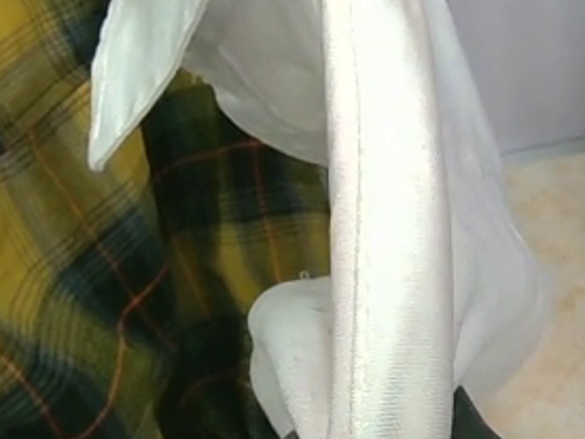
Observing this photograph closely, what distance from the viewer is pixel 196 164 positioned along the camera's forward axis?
1.373ft

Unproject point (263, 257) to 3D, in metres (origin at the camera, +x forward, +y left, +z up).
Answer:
(0.433, 0.013, -0.020)

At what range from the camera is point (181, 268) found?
441 millimetres

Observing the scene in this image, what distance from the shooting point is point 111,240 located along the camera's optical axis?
0.379m

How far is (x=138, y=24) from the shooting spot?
7.68 inches

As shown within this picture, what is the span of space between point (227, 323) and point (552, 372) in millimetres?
286

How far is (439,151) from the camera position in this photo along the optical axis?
0.104 meters

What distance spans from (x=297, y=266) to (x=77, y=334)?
0.130 metres

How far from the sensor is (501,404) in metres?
0.607

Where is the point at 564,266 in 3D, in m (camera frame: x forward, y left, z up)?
(0.673, -0.229, -0.039)

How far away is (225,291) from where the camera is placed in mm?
447

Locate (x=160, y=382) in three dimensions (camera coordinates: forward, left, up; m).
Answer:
(0.384, 0.058, -0.074)

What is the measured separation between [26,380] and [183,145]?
0.153m

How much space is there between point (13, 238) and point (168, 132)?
10.3cm

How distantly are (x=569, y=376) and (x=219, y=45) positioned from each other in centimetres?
50.9

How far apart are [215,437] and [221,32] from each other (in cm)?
33.8

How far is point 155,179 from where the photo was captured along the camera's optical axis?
42.3 cm

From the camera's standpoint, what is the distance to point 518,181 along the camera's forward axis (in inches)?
29.28
